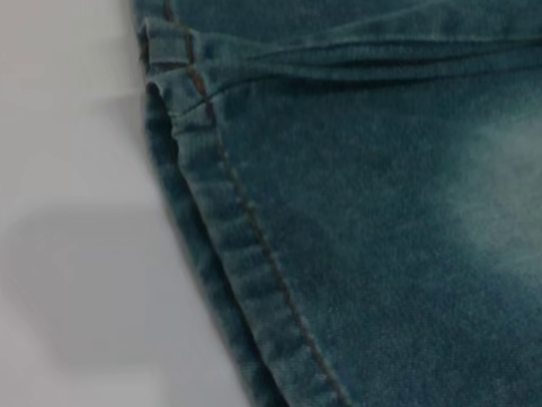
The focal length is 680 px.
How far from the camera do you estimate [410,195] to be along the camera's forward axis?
0.232 meters

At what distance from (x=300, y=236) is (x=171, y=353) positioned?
53 millimetres

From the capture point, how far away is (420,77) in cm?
24.7

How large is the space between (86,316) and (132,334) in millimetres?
15

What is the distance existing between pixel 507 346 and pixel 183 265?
104 millimetres

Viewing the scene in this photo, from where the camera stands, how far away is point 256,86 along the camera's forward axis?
0.778 ft

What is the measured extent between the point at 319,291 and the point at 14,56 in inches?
5.29

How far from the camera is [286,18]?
0.257 metres

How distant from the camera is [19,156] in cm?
22.7

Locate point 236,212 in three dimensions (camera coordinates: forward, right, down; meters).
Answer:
(0.224, -0.011, 0.003)

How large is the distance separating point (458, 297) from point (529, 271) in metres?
0.027

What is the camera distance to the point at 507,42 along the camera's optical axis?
0.815 ft

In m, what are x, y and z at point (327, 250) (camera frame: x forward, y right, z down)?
(0.220, 0.018, 0.015)

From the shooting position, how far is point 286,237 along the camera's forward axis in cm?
22.0

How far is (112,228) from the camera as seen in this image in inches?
8.72

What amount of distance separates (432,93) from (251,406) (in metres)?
0.126

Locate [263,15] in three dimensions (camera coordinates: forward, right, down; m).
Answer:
(0.257, -0.003, -0.071)

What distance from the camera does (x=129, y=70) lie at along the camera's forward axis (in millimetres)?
247
